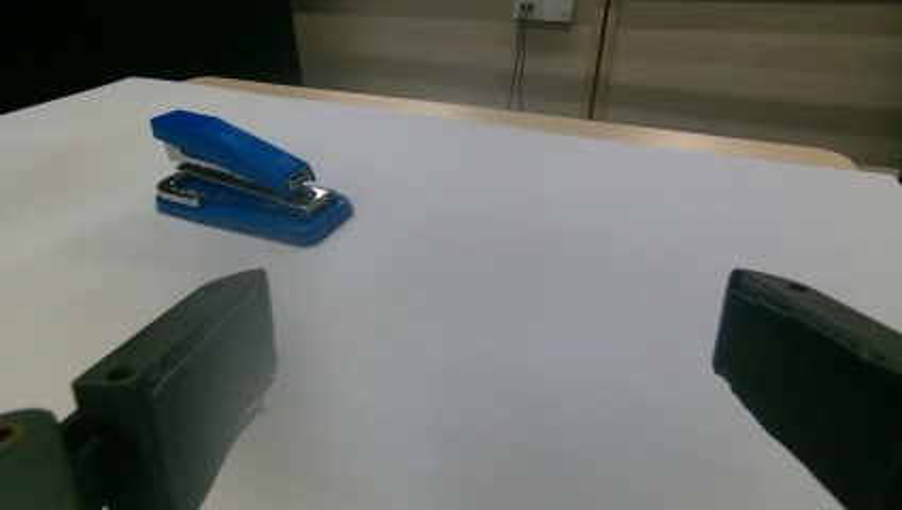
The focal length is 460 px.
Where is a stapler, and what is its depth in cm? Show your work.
Location: (239, 188)
Opposite edges: (236, 229), (259, 139)
Span in pixels = √((259 − 236)² + (229 − 139)²) = 93 px
Actual span ≈ 5.7 cm
Depth = focal length × actual span ÷ span in pixels = 460 × 5.7 ÷ 93 = 28.2 cm
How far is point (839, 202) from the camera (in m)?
0.289
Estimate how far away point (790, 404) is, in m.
0.075
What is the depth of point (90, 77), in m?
0.850
